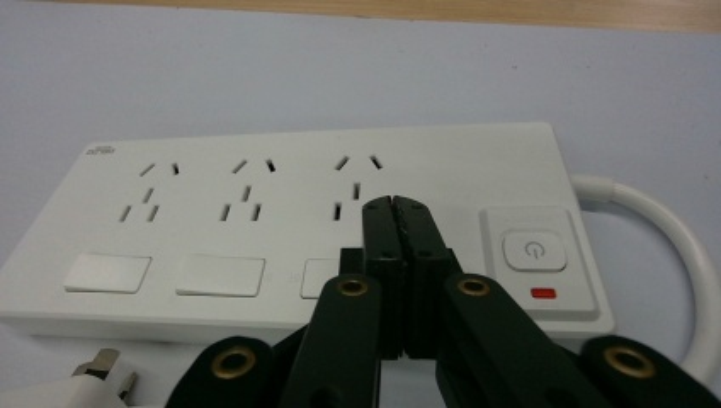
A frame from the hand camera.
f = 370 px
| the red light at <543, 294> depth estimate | 10.6 centimetres |
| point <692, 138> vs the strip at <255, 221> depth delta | 2.5 centimetres |
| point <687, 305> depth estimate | 12.3 centimetres |
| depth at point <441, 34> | 23.5 centimetres |
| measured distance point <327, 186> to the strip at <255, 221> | 3.0 centimetres |
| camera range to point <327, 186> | 14.3 centimetres |
